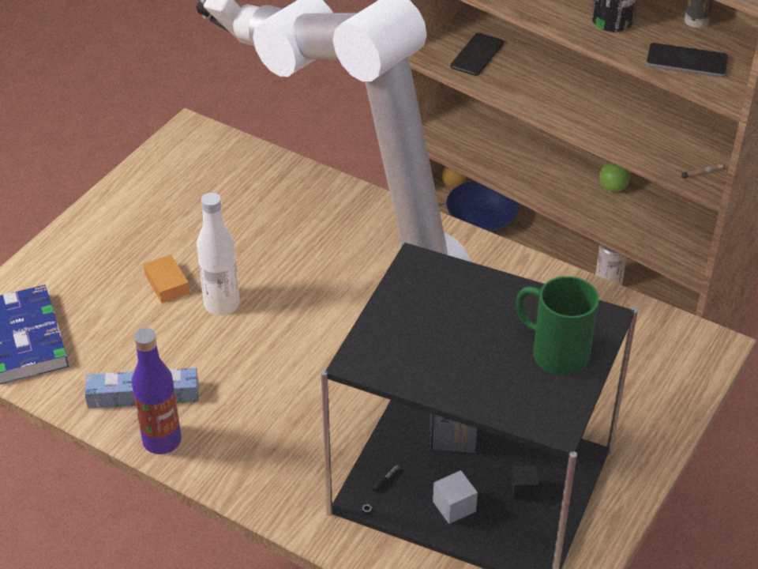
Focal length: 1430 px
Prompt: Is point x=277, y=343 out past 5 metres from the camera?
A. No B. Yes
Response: A

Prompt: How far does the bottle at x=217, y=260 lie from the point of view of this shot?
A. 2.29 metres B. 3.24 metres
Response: A

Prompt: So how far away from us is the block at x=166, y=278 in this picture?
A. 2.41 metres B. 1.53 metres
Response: A

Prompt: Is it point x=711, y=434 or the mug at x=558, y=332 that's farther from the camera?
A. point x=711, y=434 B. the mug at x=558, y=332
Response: A

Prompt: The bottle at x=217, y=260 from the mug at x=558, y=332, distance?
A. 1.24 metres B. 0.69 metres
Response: B

